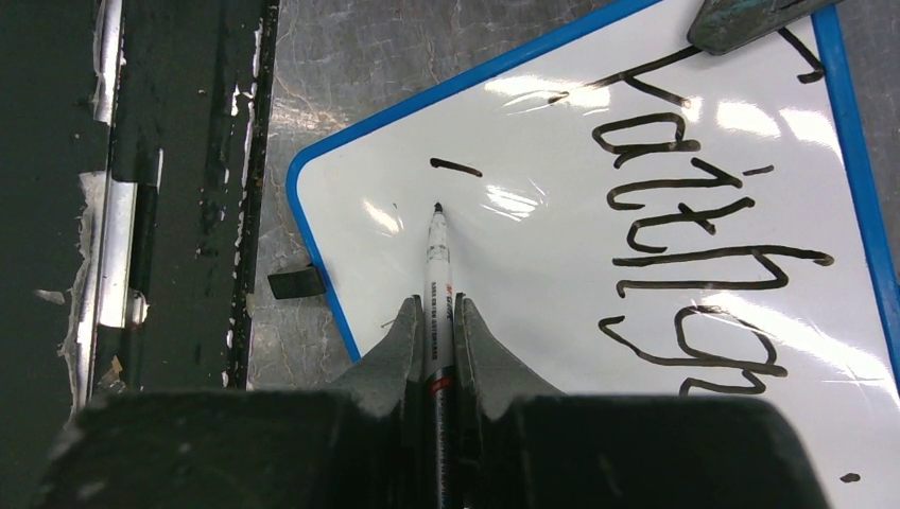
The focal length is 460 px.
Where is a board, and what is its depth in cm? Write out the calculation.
Location: (642, 169)
Opposite edges: (311, 253), (888, 253)
Span in pixels = 888 − 311 = 577 px
Actual span ≈ 21.8 cm
Distance = focal length × actual span ÷ span in pixels = 460 × 21.8 ÷ 577 = 17.4 cm
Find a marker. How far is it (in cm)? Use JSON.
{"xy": [438, 363], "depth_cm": 9.4}
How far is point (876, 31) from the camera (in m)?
0.37
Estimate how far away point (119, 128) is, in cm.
21.5
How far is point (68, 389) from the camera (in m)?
0.21
